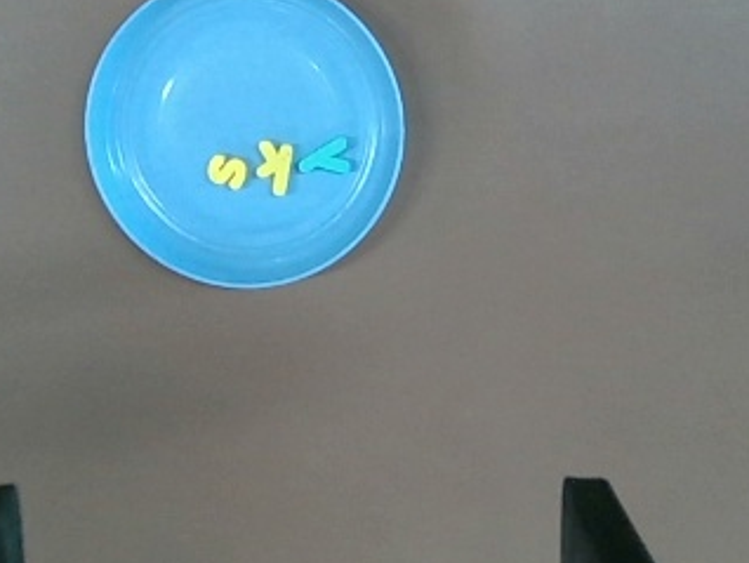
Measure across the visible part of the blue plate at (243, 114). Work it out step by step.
Real span ≈ 19.8 cm
Opposite edges: (85, 128), (403, 128)
Span in the image = 403 - 85 = 318 px
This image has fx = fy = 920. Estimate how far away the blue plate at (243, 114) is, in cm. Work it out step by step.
Distance from the camera = focal length * real span / span in the image = 920 * 19.8 / 318 = 57.3 cm
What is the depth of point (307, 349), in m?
0.61
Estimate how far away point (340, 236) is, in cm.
57.8
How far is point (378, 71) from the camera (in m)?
0.57
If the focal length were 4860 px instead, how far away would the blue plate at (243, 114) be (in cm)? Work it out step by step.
Distance from the camera = focal length * real span / span in the image = 4860 * 19.8 / 318 = 302.6 cm
